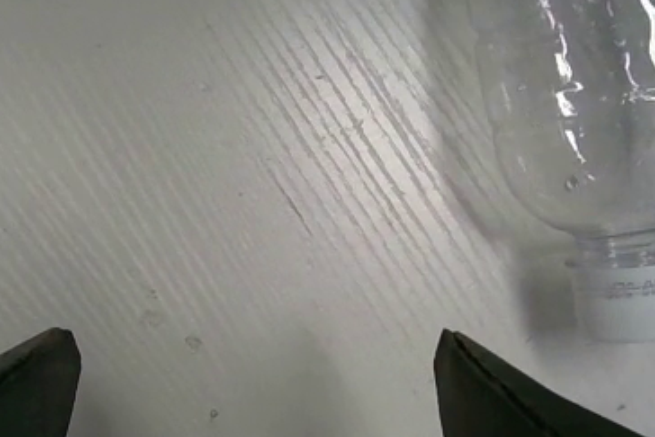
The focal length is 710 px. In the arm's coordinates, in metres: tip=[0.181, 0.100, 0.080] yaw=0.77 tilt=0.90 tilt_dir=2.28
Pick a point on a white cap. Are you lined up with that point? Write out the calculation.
White cap: pixel (627, 304)
Spot straight below the gripper: (247, 325)
Gap right in the image: about 0.098 m
Gap up in the image: about 0.008 m
Image right, in the arm's axes = (cos(yaw), sin(yaw)) = (cos(0.77), sin(0.77)) = (0.718, 0.696)
Image up, in the arm's axes = (-sin(yaw), cos(yaw)) = (-0.696, 0.718)
Move = gap right * image right + gap up * image up = 0.098 * (0.718, 0.696) + 0.008 * (-0.696, 0.718) = (0.065, 0.074) m
New position = tip + move = (0.181, 0.100) + (0.065, 0.074) = (0.246, 0.174) m
Length of the move = sqrt(0.065^2 + 0.074^2) = 0.098 m
Lined up (within 0.02 m)? 0.098 >= 0.02, so no
